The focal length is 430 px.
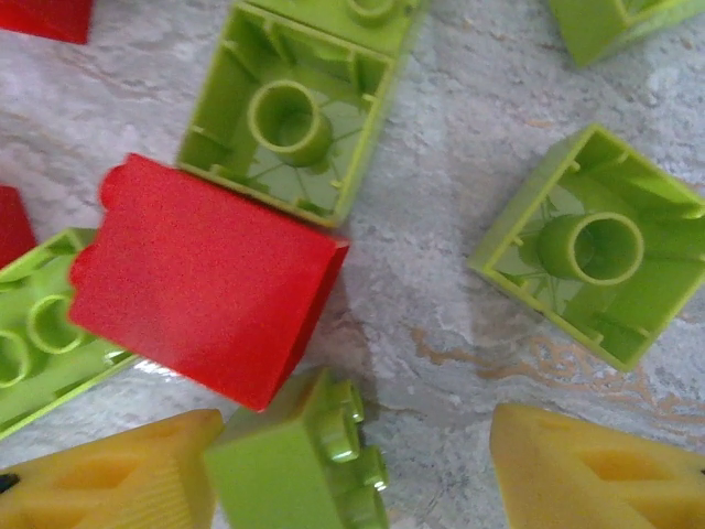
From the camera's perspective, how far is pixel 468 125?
9.6cm

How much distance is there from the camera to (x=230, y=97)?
0.086 meters

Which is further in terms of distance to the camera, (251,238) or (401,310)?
(401,310)

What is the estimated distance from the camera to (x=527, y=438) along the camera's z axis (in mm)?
77

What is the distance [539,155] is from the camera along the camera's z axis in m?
0.096

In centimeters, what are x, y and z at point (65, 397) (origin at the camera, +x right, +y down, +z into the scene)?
(-6.4, 3.0, 9.5)

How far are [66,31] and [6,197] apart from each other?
4.1cm

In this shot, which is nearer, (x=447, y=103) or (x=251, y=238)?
(x=251, y=238)

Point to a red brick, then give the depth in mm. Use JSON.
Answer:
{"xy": [204, 276], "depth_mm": 71}

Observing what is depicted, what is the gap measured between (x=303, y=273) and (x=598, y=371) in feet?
0.241

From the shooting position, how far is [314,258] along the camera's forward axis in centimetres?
6.9

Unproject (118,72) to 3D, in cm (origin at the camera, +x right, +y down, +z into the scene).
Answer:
(-5.6, -4.6, 10.2)

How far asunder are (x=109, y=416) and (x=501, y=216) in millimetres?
106

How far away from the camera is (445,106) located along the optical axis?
0.097 m

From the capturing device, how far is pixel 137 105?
102 mm

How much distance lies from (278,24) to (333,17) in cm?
1.0

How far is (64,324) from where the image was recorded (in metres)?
0.097

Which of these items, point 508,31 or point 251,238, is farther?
point 508,31

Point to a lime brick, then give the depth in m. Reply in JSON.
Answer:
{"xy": [292, 468], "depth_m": 0.070}
